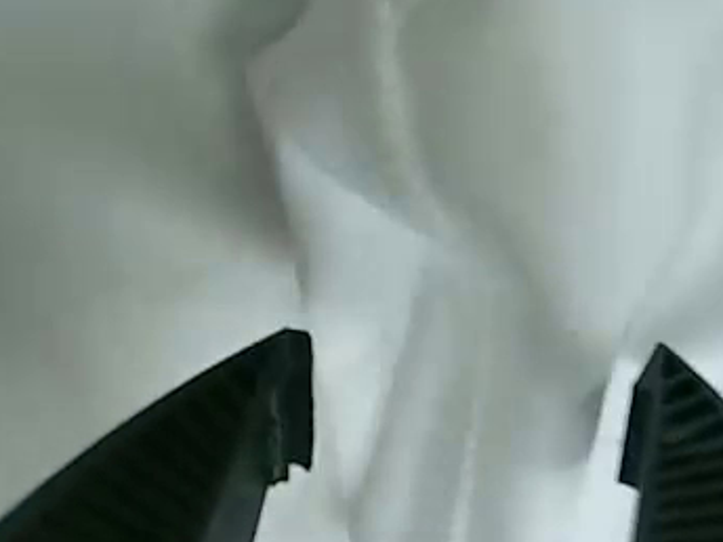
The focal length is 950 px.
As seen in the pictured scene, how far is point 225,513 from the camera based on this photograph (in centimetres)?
10.4

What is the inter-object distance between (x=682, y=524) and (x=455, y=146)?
5.5 cm

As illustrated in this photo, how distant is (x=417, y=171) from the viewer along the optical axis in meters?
0.127

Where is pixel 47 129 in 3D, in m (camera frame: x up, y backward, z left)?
(0.020, -0.130, 0.043)

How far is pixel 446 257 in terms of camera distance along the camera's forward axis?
13.5cm

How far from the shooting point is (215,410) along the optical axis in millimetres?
117

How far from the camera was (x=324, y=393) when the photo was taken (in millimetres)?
144

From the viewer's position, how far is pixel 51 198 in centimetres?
13.4

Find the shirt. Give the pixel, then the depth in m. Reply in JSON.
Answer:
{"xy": [480, 505], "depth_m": 0.146}

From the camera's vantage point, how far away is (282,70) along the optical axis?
125 millimetres

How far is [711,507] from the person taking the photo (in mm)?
98

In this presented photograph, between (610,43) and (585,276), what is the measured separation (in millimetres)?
32

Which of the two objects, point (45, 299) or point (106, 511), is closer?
point (106, 511)

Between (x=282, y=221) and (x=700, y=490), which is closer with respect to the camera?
(x=700, y=490)

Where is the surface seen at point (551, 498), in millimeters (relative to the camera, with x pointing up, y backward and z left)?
(-34, -144, -29)

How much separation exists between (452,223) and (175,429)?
0.047 metres
